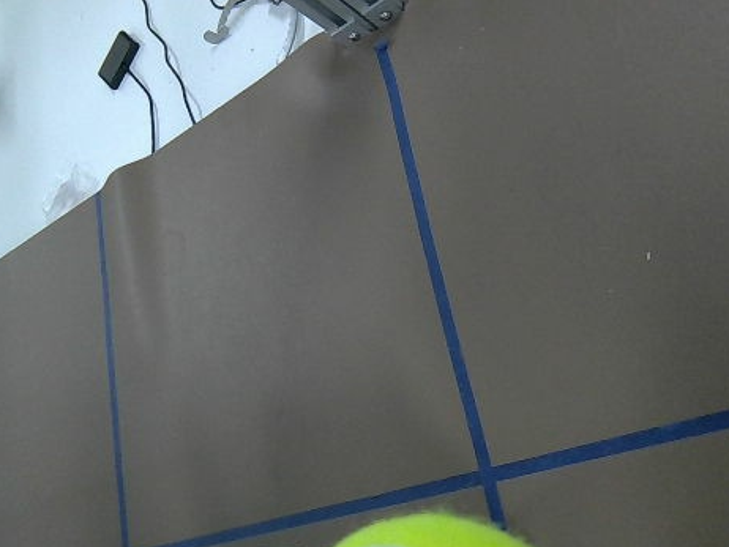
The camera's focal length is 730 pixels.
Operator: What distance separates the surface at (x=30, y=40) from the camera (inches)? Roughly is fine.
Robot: 48in.
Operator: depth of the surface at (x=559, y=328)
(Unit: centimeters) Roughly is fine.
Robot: 49cm.
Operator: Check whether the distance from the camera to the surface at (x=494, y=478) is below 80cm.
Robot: Yes.
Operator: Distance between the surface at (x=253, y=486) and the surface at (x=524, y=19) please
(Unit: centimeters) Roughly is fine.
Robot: 44cm.
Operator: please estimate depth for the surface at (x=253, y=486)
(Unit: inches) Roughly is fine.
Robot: 25in.
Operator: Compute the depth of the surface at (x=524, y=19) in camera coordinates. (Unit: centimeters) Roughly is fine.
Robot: 54cm.
